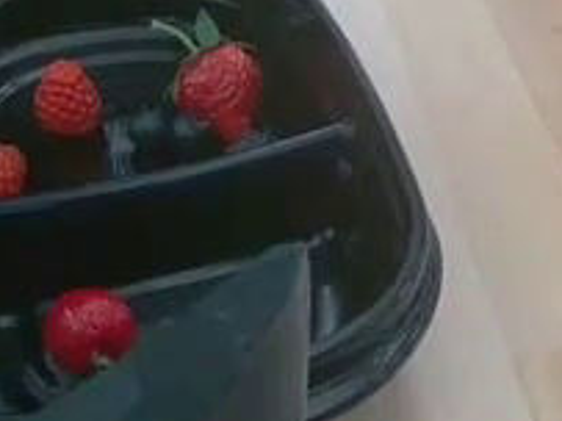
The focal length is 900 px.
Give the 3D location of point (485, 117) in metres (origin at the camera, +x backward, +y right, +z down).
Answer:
(-0.352, 0.082, -0.037)

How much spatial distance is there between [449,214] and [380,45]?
10.5 cm

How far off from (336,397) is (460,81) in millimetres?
193

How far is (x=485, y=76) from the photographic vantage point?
0.371 metres

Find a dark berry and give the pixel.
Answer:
(153, 139)

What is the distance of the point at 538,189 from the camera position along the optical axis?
32.1 centimetres

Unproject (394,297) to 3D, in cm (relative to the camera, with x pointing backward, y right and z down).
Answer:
(-22.2, 2.8, 2.1)

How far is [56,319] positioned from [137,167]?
0.073 m

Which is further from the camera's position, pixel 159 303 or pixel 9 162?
pixel 9 162

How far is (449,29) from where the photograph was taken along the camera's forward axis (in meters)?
0.397

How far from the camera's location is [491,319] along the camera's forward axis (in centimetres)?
27.9

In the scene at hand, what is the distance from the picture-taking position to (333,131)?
281 millimetres

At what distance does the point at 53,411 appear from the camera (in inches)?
2.86

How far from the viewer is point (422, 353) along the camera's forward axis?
271mm

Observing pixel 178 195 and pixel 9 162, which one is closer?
pixel 178 195

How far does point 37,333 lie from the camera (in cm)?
27.2

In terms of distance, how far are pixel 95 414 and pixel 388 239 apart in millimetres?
186
